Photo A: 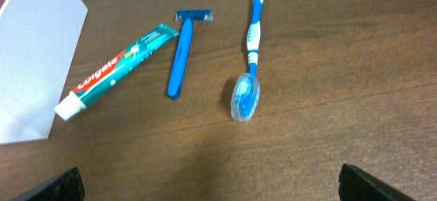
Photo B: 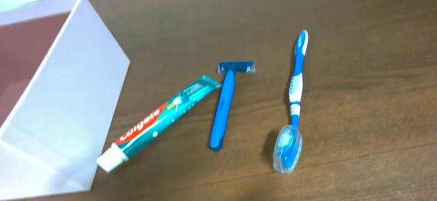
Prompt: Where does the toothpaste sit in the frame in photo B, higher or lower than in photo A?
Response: lower

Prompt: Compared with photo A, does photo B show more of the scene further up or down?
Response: up

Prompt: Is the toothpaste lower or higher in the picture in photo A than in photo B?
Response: higher

